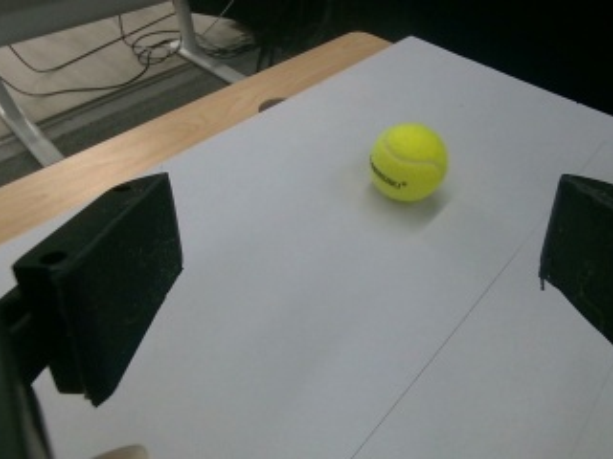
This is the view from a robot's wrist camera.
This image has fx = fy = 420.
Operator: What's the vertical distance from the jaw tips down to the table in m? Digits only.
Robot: 0.179
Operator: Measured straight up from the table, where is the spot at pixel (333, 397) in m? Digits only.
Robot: 0.000
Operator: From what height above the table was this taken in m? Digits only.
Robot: 0.254
